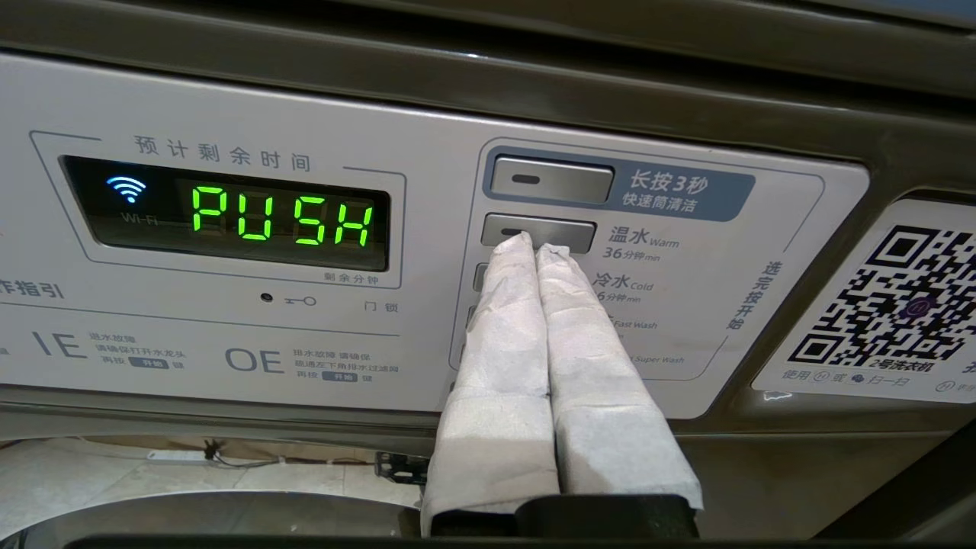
What would a ruler say the green display is, lengthwise? [cm] Leave out the unit.

7.1

Please report the distance between the lens and the green display. [cm] Leave out the unit.

11.7

distance from camera to the QR code sticker? [cm] Leave out the unit.

15.6

